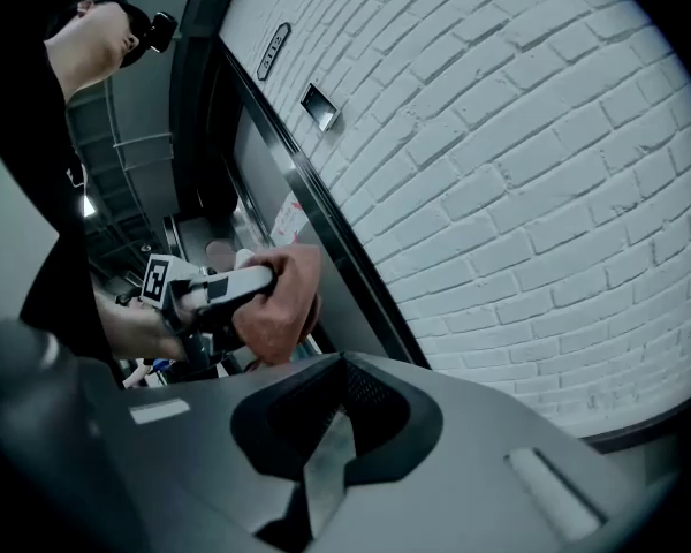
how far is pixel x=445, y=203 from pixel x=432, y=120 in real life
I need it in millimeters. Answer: Approximately 163 mm.
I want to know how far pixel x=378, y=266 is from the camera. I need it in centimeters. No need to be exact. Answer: Somewhere near 47 cm.
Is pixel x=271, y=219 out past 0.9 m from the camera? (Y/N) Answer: Y
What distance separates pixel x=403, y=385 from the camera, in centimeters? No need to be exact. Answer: I'd estimate 7 cm.
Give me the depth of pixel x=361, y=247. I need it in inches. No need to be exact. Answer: Roughly 18 in from the viewpoint.
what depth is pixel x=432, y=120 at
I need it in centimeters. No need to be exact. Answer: About 23 cm.
